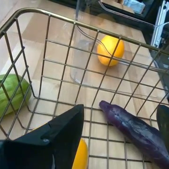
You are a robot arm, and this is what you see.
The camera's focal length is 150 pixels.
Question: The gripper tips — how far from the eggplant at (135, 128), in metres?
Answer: roughly 0.13 m

